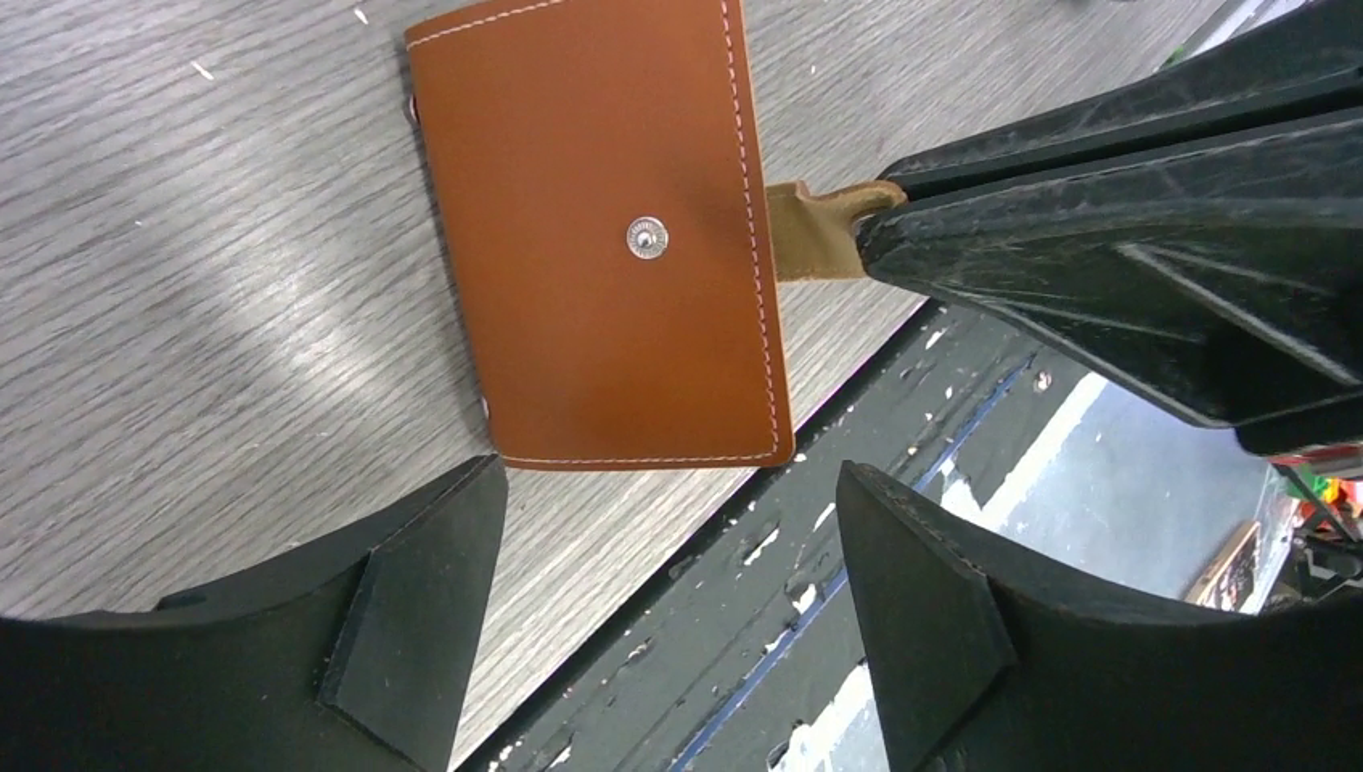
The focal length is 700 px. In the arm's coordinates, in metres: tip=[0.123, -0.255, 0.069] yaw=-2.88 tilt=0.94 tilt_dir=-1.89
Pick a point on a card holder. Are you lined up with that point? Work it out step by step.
Card holder: at (584, 95)
Going straight down, the gripper lands at: (620, 457)
Gap right in the picture ≈ -0.011 m
Gap up in the picture ≈ 0.079 m
Picture right, in the arm's axes = (cos(yaw), sin(yaw)) = (cos(-2.88), sin(-2.88)) = (-0.966, -0.259)
Picture up, in the arm's axes = (-sin(yaw), cos(yaw)) = (0.259, -0.966)
Move = gap right · picture right + gap up · picture up = -0.011 · (-0.966, -0.259) + 0.079 · (0.259, -0.966) = (0.031, -0.073) m
Target = tip + move = (0.123, -0.255) + (0.031, -0.073) = (0.154, -0.328) m
Distance to move = √(0.031² + (-0.073)²) = 0.079 m
Lined up (within 0.02 m)? 0.079 ≥ 0.02, so no
